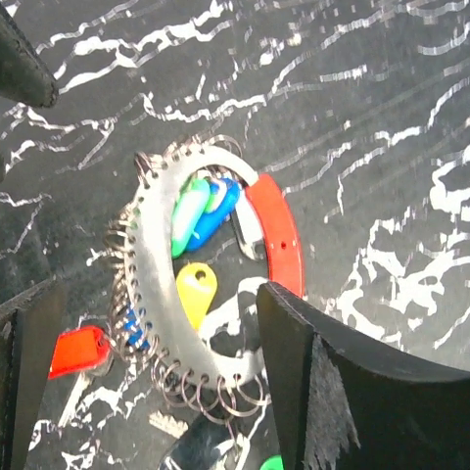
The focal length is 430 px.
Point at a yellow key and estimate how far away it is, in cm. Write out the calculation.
Position in the image: (195, 278)
Endpoints: (190, 263), (206, 312)
Span in the image = sqrt((206 - 190)^2 + (312 - 263)^2) = 52 px
Physical span: about 2.8 cm
Depth = focal length * physical span / span in the image = 430 * 2.8 / 52 = 23.2 cm
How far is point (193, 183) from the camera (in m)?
0.237
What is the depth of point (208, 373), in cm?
22.1
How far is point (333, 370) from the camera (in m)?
0.078
